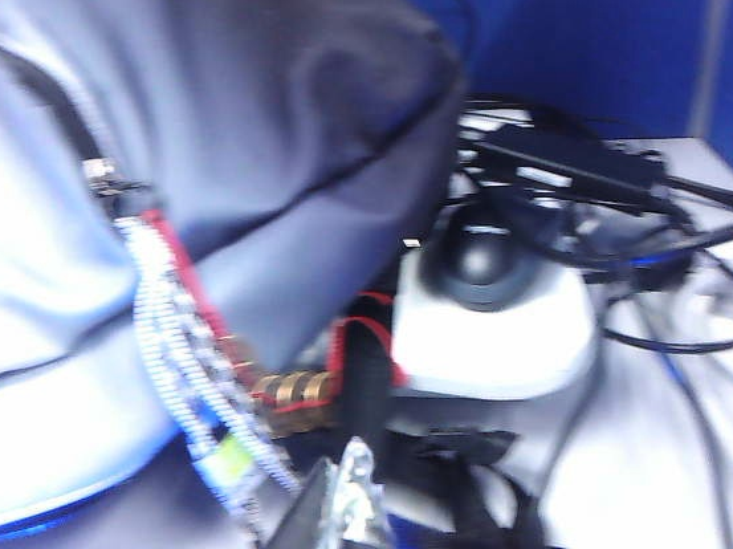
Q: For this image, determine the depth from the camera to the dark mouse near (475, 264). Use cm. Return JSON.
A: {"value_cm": 30.9}
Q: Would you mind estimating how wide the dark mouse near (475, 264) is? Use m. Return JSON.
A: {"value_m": 0.054}
